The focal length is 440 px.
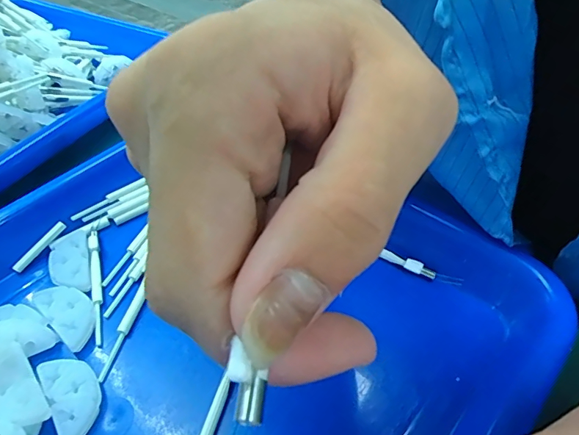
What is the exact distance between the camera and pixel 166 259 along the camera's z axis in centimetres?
8.5

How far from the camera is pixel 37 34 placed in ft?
1.094

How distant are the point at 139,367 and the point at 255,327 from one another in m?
0.144

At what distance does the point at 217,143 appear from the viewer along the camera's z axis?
8.3 cm

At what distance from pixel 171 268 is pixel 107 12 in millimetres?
2352

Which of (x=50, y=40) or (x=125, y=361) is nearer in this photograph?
(x=125, y=361)

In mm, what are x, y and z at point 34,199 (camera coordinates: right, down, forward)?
(-139, -10, 239)

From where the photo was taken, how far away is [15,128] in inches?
11.08

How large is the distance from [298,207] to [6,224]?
8.33 inches

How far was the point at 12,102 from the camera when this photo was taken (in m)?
0.284

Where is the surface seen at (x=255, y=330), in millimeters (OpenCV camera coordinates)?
(-6, 19, 77)

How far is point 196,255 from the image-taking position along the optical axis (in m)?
0.083

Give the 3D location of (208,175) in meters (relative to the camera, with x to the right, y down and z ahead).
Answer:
(-0.015, -0.008, 0.084)

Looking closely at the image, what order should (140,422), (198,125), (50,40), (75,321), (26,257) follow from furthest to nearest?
(50,40)
(26,257)
(75,321)
(140,422)
(198,125)

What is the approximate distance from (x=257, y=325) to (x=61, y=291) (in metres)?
0.177

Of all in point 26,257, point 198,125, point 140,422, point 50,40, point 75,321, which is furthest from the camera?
point 50,40

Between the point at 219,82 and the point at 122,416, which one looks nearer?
the point at 219,82

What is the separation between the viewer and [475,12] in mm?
146

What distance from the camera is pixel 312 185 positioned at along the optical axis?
0.282 ft

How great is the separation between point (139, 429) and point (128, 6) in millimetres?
2295

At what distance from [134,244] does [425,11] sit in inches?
7.19

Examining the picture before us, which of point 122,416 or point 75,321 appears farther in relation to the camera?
point 75,321

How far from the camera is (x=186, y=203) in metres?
0.083
